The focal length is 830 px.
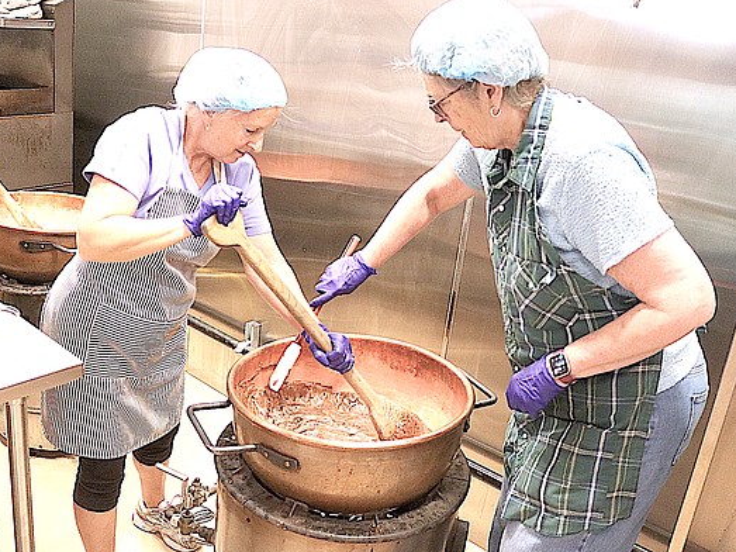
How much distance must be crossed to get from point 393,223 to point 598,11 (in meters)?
0.71

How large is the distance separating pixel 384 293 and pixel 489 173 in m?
1.10

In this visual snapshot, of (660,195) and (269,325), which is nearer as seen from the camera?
(660,195)

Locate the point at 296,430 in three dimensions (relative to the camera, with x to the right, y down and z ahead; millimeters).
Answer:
(-148, 317, 1706)

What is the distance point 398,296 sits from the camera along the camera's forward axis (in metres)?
2.50

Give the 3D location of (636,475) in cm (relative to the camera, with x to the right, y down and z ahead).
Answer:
(47, 35, 147)

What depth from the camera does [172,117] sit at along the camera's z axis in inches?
64.4

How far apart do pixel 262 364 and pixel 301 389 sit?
13 cm

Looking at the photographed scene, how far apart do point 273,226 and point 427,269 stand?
0.70m

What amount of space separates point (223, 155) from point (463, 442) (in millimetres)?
1247

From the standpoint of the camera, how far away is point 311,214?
273 centimetres

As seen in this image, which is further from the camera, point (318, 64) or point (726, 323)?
point (318, 64)

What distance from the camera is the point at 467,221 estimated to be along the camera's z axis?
2290mm

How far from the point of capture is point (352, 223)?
2.60 m

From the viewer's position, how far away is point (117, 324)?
1.69 metres

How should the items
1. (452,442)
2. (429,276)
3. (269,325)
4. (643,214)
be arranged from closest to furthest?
1. (643,214)
2. (452,442)
3. (429,276)
4. (269,325)

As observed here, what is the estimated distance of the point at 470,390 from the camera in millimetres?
1651

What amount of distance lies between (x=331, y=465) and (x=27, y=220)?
4.58ft

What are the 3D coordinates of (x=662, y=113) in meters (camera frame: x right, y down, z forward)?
(0.67, -0.37, 1.91)

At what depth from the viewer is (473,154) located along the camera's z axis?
1640 mm

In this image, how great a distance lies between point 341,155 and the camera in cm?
258

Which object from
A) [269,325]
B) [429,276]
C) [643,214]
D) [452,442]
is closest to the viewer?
[643,214]

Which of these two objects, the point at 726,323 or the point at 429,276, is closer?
the point at 726,323
